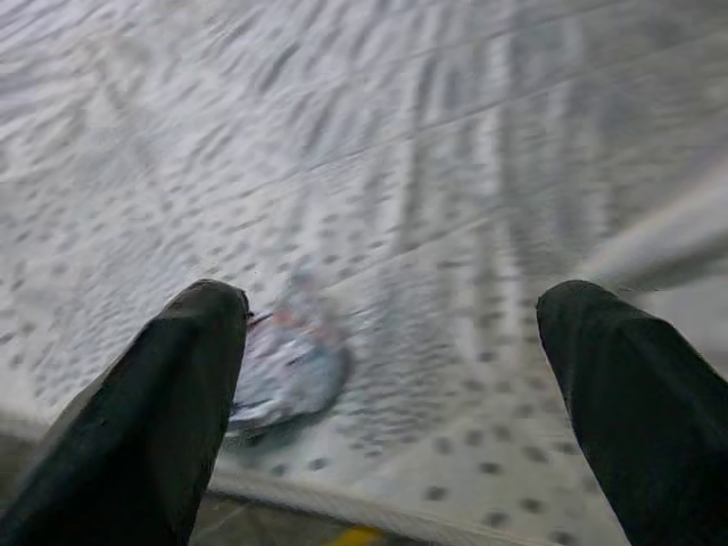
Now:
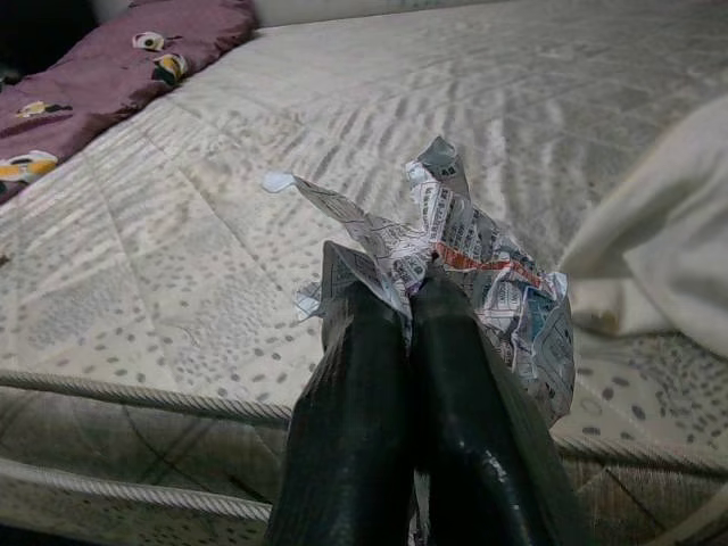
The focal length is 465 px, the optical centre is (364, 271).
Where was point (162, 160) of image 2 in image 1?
[59, 26]
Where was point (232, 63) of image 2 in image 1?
out of view
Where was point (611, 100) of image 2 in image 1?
[645, 29]
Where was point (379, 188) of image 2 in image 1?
[342, 118]
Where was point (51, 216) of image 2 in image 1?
out of view
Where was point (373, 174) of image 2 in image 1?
[338, 96]
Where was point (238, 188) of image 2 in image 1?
[157, 88]
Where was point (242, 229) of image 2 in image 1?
[155, 157]
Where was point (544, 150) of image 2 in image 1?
[556, 93]
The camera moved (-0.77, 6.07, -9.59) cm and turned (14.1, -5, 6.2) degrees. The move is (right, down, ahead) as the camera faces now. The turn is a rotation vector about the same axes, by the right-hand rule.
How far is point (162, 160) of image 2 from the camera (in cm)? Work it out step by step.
Match in image 1: (59, 26)
Lens distortion: small
Corrected for the turn = (59, 26) rotated by (-14.1, 5, -6.2) degrees = (120, 193)
Parallax in x = 120 - 162 = -42 px
Pixels from centre = 120 - 364 = -244 px
Depth = (focal length * move right - pixels from centre * move ahead) / parallax = (465 * (-0.77) - (-244) * (-9.59)) / (-42) = (-358.05 - 2339.96) / (-42) = -2698.01 / (-42) = 64.2 cm
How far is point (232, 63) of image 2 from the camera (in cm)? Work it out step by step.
Match in image 1: out of view, so can't triangulate
Depth by eye ≈ 110.0 cm
